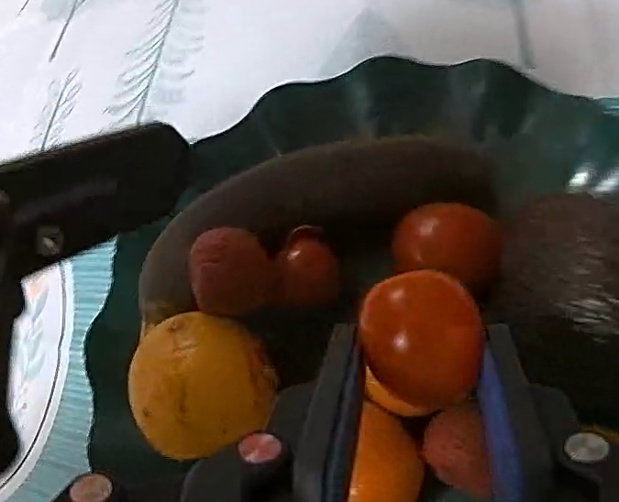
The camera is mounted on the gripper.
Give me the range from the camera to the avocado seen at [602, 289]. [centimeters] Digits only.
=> 13.0
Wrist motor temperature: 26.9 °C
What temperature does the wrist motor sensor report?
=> 26.9 °C
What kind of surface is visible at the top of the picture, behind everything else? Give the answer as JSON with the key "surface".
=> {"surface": "a white covering with a leafy pattern"}
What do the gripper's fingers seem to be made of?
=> They seem to be made of black plastic.
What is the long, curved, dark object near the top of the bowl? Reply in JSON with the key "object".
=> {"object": "a long, curved, brownish item that looks like a dark banana"}
